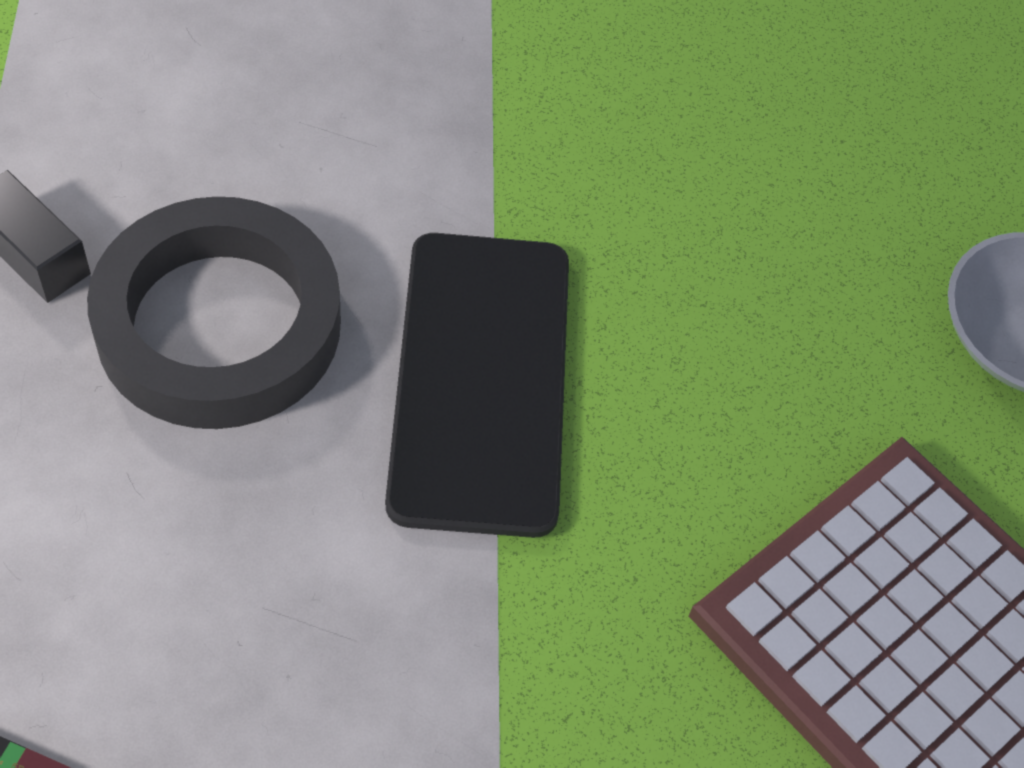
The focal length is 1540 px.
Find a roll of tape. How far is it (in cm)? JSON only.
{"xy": [197, 240], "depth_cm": 70.5}
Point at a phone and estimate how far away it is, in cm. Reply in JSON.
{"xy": [480, 387], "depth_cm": 68.2}
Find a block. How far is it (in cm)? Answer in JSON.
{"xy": [38, 242], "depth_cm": 68.3}
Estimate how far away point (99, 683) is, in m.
0.607
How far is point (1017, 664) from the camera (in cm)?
62.5
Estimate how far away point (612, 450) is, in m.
0.680
